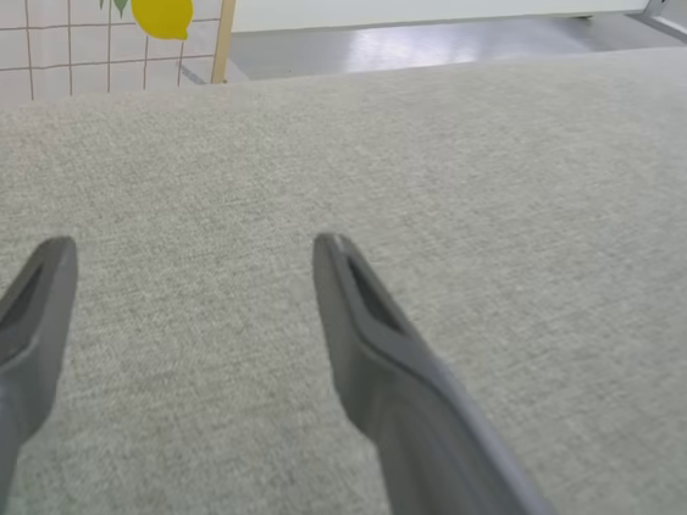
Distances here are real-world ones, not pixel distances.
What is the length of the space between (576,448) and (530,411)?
1.1 cm

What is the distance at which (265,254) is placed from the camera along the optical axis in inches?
6.18

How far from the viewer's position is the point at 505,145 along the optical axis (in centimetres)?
24.9

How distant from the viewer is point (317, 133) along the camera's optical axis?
0.225m

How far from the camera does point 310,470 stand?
11.2 centimetres

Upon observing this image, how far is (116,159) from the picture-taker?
178mm

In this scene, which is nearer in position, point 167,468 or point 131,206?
point 167,468

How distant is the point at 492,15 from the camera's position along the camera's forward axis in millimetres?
1285

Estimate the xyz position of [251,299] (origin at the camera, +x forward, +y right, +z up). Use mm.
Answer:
(142, -21, -10)

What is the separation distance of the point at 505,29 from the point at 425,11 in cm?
25.8

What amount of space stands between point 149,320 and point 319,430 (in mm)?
43

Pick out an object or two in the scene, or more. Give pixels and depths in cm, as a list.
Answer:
- grey fabric desk [674,210]: 23.6 cm

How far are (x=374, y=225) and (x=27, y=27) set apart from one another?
59.7cm

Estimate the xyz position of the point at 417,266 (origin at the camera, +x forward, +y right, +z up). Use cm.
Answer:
(17.4, 1.9, -0.2)

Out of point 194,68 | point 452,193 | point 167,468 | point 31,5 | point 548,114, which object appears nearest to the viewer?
point 167,468

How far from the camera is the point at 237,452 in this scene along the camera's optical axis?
0.360ft

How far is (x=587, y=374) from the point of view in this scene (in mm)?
160

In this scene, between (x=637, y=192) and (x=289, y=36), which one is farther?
(x=289, y=36)
